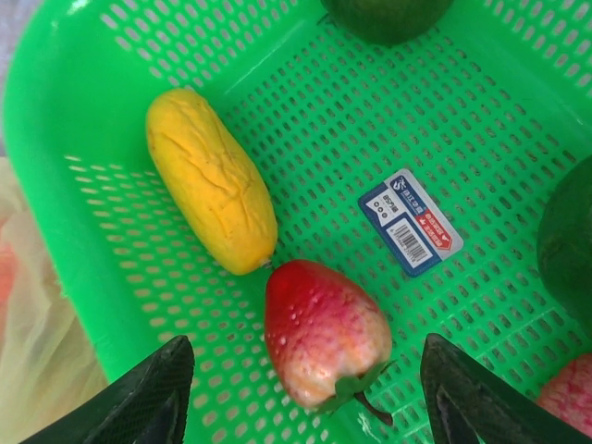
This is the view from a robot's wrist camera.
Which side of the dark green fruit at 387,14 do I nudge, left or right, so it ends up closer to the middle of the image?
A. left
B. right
B. right
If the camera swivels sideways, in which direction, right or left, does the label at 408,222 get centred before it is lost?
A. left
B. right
B. right
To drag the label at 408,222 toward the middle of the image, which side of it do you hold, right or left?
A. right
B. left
B. left
